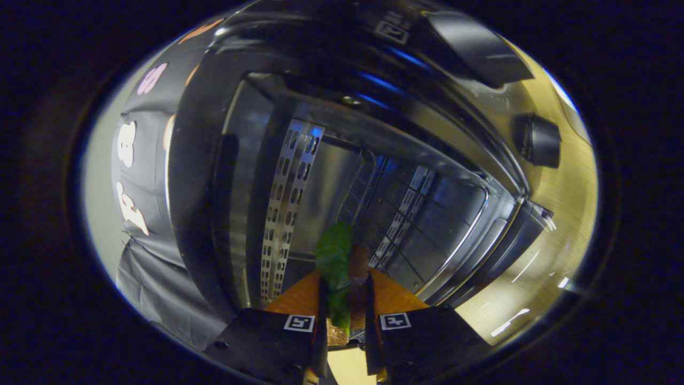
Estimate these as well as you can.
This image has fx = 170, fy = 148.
Prompt: Which one is farther, camera-wise: the food @ (334, 256) or the spot at pixel (307, 292)? Answer in a sentence.
Response: I'd go with the food @ (334, 256).

Prompt: Find the real distance, not the image one, between the spot at pixel (356, 287) and the food @ (334, 256). Tell me briefly.
Response: Around 0.03 m, point to point.

Prompt: What's farther from the viewpoint: the spot at pixel (370, 275) or the spot at pixel (401, 295)? Tell me briefly.
Response: Looks like the spot at pixel (370, 275).

Prompt: For this image, is the spot at pixel (356, 287) less than 0.2 m away from the camera? (Y/N)
Response: Y

Prompt: Could you check if the spot at pixel (320, 278) is closer to the camera than 0.07 m? (Y/N)
Response: N

